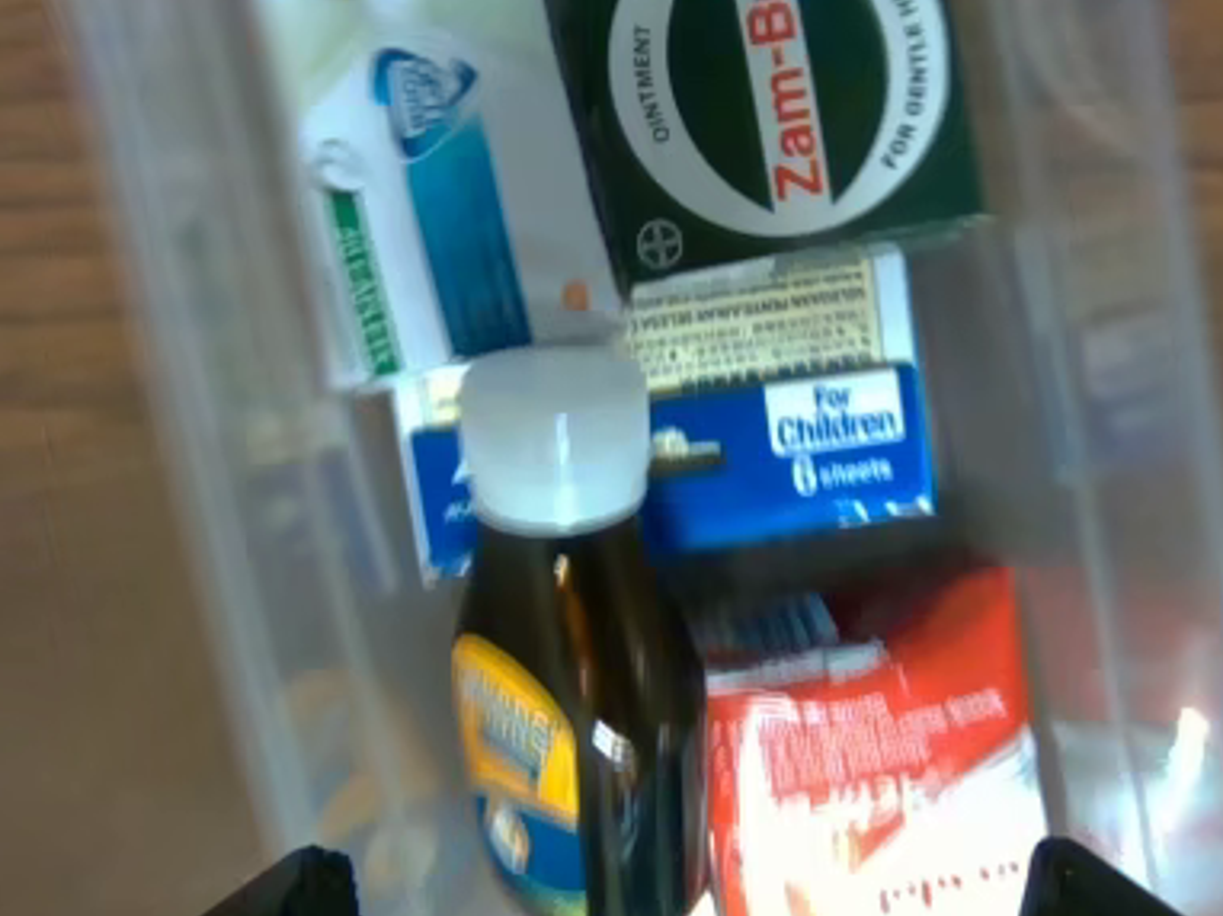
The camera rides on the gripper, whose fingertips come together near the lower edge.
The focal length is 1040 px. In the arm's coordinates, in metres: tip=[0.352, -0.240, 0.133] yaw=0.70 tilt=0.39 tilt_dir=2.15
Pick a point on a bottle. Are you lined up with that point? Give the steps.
Bottle: at (574, 661)
Where the gripper would land: (636, 701)
Gap right in the picture ≈ -0.011 m
Gap up in the picture ≈ 0.008 m
Picture right, in the arm's axes = (cos(yaw), sin(yaw)) = (cos(0.70), sin(0.70)) = (0.765, 0.644)
Picture up, in the arm's axes = (-sin(yaw), cos(yaw)) = (-0.644, 0.765)
Move = gap right × picture right + gap up × picture up = -0.011 × (0.765, 0.644) + 0.008 × (-0.644, 0.765) = (-0.014, -0.001) m
Goal = tip + move = (0.352, -0.240) + (-0.014, -0.001) = (0.338, -0.241) m
Distance to move = √((-0.014)² + (-0.001)²) = 0.014 m
Lined up (within 0.02 m)? 0.014 < 0.02, so yes
